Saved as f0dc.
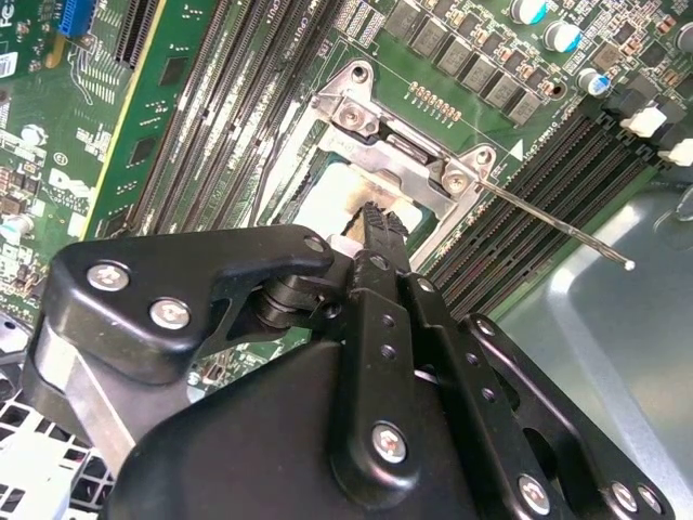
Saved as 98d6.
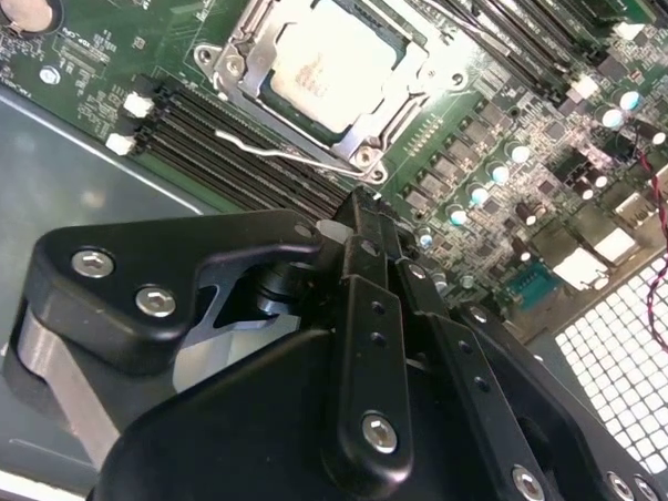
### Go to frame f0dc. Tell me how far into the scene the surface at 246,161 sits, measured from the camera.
16.4 cm

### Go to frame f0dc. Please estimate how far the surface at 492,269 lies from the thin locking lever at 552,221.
3.2 cm

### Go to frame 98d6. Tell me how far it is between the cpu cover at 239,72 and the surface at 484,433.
16.6 cm

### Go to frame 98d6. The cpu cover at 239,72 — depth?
18.3 cm

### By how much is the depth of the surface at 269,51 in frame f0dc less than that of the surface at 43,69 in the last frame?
4.5 cm

